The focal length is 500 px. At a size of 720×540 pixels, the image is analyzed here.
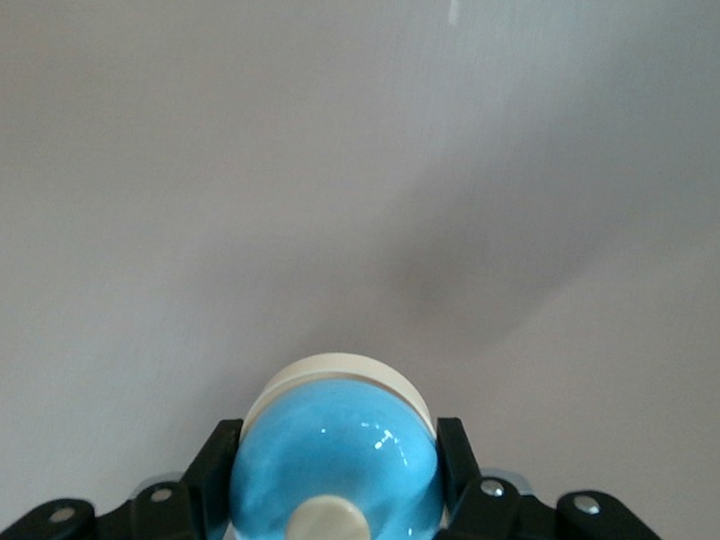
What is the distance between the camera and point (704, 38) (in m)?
0.22

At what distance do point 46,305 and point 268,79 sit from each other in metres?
0.17

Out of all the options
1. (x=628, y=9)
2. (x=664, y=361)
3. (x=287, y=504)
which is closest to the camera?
(x=287, y=504)

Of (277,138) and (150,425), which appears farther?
(150,425)

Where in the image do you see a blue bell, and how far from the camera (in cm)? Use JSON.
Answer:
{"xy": [333, 464], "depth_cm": 11.6}

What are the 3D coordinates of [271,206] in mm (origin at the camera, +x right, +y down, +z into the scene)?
(-44, -32, 248)

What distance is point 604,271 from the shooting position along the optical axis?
0.804 ft

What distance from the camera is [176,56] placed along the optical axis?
23.8 centimetres

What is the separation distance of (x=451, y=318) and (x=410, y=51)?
0.435ft

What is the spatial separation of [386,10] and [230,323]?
173 mm

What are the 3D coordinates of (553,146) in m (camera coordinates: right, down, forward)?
(0.094, -0.060, 0.236)

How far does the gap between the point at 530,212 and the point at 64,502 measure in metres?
0.21

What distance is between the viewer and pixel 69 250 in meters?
0.26

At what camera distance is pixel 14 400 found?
0.893 ft

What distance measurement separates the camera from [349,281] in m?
0.25

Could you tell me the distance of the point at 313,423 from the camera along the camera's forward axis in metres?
0.12

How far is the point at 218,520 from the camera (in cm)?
13.1

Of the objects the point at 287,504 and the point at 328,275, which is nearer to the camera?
the point at 287,504
